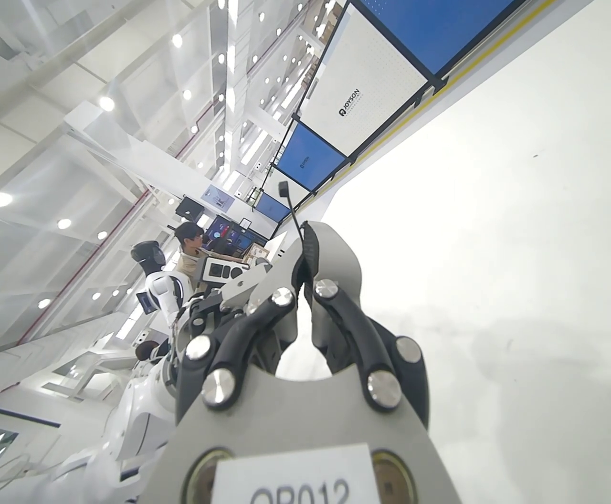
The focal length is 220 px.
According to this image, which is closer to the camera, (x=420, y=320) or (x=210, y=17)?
(x=420, y=320)

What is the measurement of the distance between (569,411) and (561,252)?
0.100 meters

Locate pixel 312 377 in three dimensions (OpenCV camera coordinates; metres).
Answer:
(-0.012, 0.216, 0.324)

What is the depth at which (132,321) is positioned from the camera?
457.6cm

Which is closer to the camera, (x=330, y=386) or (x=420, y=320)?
(x=330, y=386)

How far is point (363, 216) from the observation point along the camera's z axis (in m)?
0.464

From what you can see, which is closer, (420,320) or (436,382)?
(436,382)

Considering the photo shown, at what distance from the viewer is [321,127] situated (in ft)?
8.228

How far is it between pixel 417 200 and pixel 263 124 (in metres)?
6.111

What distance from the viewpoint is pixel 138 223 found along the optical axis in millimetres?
4607

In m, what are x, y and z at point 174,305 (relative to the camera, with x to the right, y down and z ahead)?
(-0.808, 0.383, 1.176)

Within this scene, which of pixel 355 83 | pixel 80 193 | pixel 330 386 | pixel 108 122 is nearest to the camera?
pixel 330 386

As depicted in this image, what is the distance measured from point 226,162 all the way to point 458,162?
20.767 ft

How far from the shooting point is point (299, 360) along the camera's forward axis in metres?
0.385

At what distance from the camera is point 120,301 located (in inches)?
198.21

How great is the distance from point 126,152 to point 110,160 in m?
0.231

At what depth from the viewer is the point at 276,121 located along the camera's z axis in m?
5.519

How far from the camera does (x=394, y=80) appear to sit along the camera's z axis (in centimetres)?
182.6

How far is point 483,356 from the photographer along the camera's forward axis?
15.9cm

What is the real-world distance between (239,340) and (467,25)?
2.166 metres

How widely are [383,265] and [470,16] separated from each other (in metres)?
1.969

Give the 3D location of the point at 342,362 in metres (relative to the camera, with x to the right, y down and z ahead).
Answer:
(0.008, 0.047, 0.078)

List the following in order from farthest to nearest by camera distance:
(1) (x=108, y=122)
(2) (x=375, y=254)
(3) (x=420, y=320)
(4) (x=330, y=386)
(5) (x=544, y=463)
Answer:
(1) (x=108, y=122)
(2) (x=375, y=254)
(3) (x=420, y=320)
(5) (x=544, y=463)
(4) (x=330, y=386)
